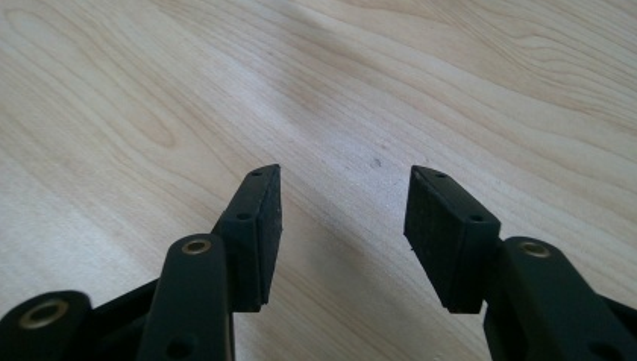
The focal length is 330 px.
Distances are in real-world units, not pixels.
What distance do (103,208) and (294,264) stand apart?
78 millimetres

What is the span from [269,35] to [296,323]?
128 mm

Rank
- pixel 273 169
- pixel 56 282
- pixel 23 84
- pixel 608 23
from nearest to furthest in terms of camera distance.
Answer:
pixel 273 169
pixel 56 282
pixel 23 84
pixel 608 23

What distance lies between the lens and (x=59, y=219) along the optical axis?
125mm

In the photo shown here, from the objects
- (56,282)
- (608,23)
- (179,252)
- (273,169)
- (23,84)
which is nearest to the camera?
(179,252)

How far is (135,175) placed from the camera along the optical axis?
0.132 metres

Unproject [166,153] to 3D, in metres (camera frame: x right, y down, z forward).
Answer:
(-0.063, -0.011, 0.136)

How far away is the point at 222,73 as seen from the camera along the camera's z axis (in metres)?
0.149

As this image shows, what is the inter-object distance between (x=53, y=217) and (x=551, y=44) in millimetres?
242

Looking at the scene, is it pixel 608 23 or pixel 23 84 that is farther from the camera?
pixel 608 23

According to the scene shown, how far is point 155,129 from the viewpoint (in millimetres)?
139

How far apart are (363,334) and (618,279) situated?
11.0 centimetres

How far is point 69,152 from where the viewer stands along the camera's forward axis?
0.436 feet

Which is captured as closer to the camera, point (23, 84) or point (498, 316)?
point (498, 316)

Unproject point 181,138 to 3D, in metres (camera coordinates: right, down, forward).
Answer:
(-0.058, -0.018, 0.138)

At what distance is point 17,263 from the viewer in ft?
0.392

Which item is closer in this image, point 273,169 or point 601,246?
point 273,169

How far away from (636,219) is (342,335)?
140 mm

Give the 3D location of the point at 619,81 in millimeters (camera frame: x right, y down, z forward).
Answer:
(152, -50, 166)

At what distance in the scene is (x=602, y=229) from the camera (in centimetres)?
14.3

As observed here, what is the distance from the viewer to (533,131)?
15.4 cm

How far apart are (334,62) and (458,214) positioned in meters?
0.107

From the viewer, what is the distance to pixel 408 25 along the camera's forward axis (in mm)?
166
